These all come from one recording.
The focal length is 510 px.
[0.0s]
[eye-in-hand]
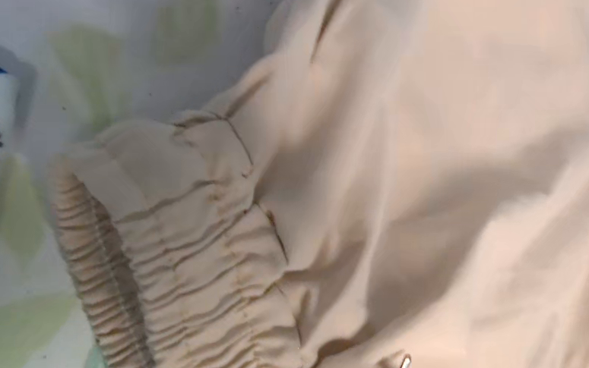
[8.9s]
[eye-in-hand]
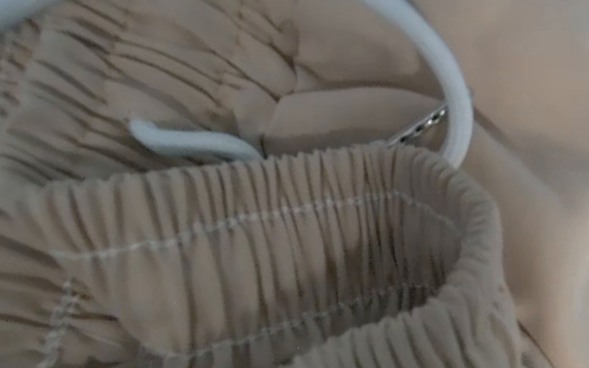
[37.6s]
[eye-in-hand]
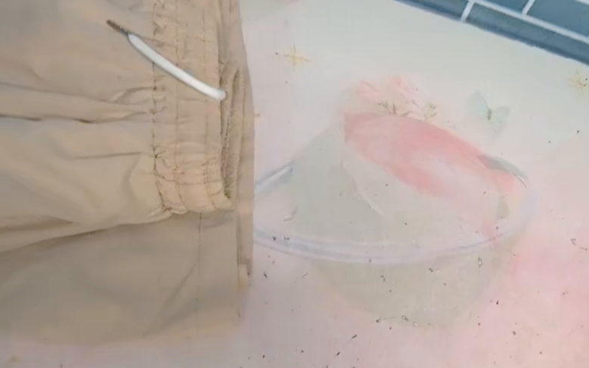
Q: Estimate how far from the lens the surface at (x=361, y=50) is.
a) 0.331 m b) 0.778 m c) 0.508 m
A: c
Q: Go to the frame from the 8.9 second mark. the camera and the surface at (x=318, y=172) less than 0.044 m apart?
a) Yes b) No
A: b
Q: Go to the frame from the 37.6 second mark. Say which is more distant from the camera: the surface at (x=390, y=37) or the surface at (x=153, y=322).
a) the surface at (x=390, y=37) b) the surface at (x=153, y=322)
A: a
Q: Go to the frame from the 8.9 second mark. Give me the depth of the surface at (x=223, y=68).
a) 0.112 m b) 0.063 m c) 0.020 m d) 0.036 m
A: a
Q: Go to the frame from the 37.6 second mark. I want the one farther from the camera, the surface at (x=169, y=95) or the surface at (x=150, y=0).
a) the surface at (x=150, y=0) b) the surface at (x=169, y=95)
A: a
